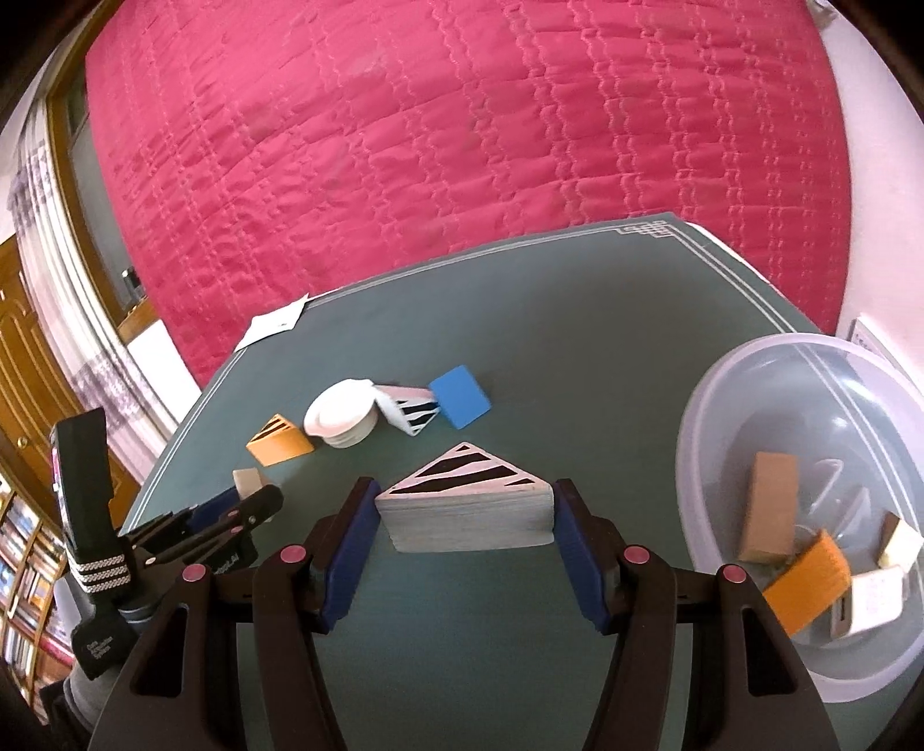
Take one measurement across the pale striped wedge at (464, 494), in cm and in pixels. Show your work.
Real size: about 3.9 cm
Opposite edges: (463, 442), (467, 551)
Size in the image = sqrt((467 - 463)^2 + (551 - 442)^2) = 109 px
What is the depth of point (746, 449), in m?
0.156
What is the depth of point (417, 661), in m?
0.134
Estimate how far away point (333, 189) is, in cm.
49.7
